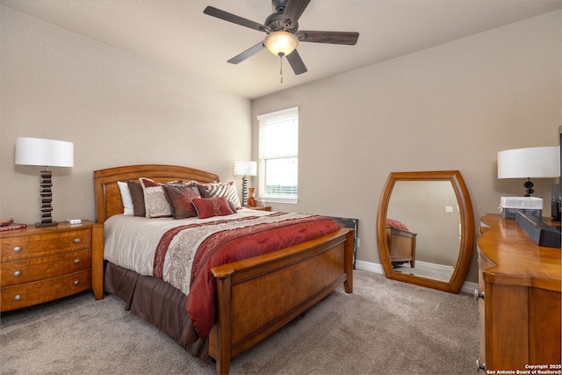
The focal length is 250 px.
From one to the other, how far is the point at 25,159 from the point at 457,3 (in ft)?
13.3

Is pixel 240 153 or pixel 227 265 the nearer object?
pixel 227 265

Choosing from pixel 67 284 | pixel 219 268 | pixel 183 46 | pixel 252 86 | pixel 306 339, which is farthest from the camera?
pixel 252 86

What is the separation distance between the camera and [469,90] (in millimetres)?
2764

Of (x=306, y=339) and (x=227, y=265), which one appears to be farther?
(x=306, y=339)

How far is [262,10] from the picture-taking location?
7.69 ft

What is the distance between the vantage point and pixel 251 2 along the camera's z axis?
222 centimetres

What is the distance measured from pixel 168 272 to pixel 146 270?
1.19ft

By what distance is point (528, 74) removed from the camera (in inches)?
97.6

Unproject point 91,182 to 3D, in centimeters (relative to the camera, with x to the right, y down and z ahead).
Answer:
(-220, -6, 292)

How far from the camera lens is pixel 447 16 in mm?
2412

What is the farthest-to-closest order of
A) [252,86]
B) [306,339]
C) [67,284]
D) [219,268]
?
[252,86] → [67,284] → [306,339] → [219,268]

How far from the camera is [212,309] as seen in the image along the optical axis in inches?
56.8

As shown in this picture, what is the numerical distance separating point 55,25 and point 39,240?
7.28ft

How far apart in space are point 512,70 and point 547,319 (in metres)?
2.91

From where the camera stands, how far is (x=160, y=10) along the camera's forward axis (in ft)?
7.73

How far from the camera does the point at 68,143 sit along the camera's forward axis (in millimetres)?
2395

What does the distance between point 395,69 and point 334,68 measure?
2.60 feet

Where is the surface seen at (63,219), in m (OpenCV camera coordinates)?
(-2.34, 0.35, 2.71)

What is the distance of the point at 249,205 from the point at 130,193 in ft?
6.41

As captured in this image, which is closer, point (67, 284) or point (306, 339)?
point (306, 339)

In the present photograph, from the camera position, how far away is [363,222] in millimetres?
3479

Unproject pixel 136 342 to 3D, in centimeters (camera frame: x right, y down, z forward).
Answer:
(-105, 113, 183)
